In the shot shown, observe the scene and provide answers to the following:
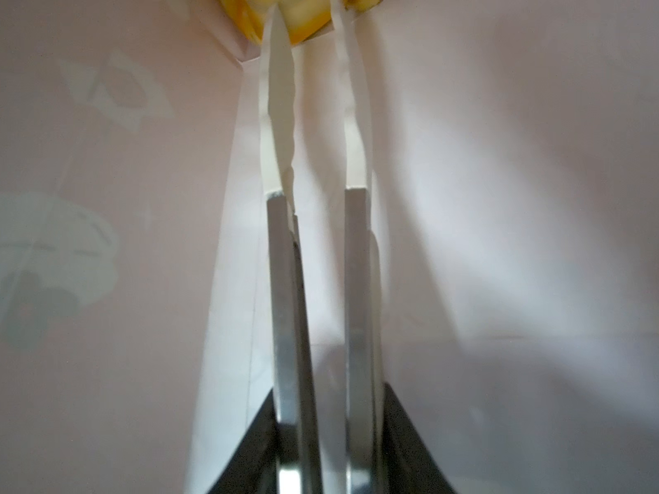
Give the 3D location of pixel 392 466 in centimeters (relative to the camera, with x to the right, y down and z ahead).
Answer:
(1.5, 5.0, 6.8)

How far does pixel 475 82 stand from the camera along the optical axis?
128 millimetres

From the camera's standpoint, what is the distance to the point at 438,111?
129 mm

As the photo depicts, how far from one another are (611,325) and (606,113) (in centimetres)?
8.1

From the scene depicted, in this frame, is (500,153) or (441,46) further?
(441,46)

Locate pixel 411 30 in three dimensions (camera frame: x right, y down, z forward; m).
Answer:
(0.043, -0.108, 0.144)

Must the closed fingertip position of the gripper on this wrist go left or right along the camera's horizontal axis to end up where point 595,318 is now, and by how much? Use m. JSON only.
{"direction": "right", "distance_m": 0.091}

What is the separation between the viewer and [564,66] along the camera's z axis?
0.121 metres

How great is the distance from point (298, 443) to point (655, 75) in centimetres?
18.8

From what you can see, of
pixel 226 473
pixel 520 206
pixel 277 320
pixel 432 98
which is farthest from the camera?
pixel 432 98

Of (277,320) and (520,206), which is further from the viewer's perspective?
(520,206)

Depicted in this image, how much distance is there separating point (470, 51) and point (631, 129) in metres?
0.072

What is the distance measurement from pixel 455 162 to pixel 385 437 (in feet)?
0.336

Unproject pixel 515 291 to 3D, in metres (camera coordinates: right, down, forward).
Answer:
(0.068, 0.015, 0.103)

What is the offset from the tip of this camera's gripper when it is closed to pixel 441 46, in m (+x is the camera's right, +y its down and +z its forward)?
(0.058, -0.142, 0.041)

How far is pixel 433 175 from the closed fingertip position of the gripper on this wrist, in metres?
0.094

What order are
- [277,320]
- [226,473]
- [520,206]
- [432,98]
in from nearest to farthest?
[226,473], [277,320], [520,206], [432,98]

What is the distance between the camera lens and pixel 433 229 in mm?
115

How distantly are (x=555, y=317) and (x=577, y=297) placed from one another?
10 mm

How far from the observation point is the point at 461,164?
0.120 metres

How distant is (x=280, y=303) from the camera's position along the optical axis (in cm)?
8.7

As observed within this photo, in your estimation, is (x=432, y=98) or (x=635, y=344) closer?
(x=635, y=344)

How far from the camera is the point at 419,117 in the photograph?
0.428ft

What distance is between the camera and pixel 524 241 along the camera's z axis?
0.348ft

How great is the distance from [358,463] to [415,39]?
0.174 m

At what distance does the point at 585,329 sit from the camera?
95mm

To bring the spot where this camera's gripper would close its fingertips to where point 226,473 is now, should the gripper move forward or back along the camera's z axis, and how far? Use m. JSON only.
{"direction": "back", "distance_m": 0.036}
